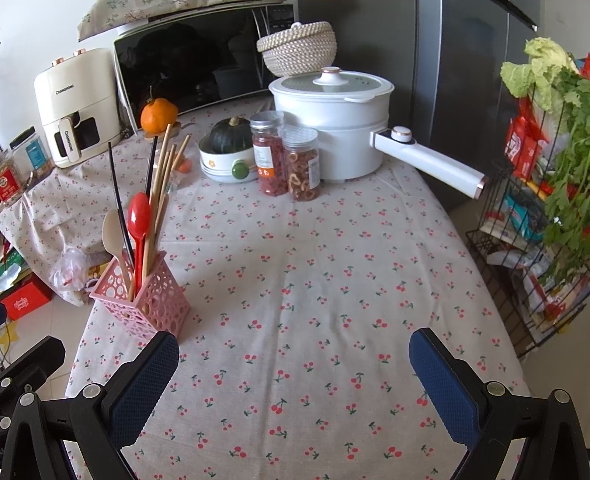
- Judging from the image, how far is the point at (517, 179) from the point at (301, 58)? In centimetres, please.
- 46.6 centimetres
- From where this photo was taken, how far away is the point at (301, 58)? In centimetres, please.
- 45.0 centimetres
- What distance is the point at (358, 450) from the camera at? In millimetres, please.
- 205 millimetres
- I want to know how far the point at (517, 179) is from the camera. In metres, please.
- 0.345 metres
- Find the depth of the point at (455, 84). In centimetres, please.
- 50.9 centimetres
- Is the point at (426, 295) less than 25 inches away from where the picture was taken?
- Yes
